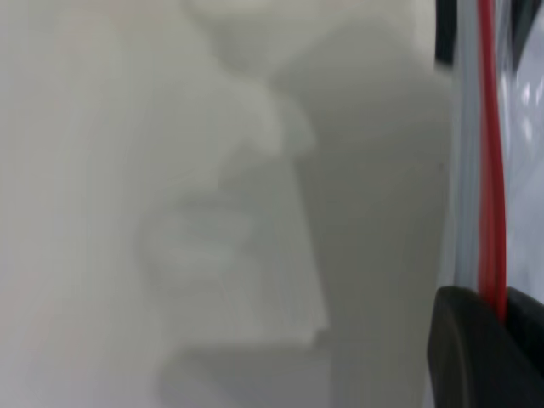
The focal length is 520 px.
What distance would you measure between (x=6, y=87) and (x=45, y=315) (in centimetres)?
12.7

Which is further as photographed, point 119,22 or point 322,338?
point 119,22

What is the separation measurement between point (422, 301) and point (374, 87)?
123 mm

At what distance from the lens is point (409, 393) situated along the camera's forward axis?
24.0cm

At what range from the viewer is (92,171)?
270 mm

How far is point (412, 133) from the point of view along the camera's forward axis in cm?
28.7

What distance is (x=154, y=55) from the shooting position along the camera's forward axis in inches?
11.62

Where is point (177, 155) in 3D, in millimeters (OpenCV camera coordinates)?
(-53, -29, 275)

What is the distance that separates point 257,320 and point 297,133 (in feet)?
0.339

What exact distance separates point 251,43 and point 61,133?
11.6cm

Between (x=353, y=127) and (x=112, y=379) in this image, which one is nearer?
(x=112, y=379)

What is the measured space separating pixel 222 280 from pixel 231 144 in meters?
0.074

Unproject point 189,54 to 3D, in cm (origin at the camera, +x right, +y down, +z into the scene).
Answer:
(-5.0, -8.8, 29.7)

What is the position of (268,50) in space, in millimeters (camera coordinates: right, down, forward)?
(-6, -92, 301)

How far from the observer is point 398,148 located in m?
0.284

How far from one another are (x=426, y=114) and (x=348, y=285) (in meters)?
0.109

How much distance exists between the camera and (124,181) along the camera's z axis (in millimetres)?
269

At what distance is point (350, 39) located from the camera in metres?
0.307

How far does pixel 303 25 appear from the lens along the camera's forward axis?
30.8cm

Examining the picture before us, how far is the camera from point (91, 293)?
0.249 meters
